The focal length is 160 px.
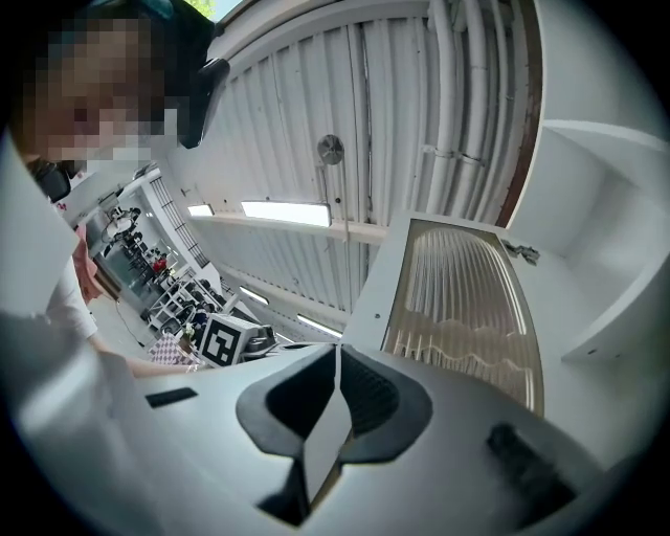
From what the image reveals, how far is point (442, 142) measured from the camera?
0.602m

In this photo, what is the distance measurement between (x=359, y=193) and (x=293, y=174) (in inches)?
30.38

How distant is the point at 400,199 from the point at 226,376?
5.079 feet

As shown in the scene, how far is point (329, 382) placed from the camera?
0.094 metres

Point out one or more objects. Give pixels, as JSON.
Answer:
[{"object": "door", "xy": [461, 305]}]

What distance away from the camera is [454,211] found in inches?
32.01

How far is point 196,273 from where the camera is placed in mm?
4475

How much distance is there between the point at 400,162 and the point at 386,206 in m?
0.415

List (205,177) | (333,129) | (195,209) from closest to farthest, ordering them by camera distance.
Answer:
(333,129) < (205,177) < (195,209)

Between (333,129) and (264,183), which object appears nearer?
(333,129)

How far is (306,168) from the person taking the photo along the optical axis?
1454 mm

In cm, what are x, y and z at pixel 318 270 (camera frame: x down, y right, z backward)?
(4.6, -29.7, -258.6)

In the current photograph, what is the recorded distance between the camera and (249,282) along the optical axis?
13.421 ft

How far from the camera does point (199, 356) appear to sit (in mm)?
153

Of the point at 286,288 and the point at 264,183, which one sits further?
the point at 286,288

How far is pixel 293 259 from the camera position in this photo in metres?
2.653

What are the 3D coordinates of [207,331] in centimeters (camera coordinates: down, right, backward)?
(8.5, -17.3, -16.9)

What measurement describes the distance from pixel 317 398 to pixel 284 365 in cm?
3.5
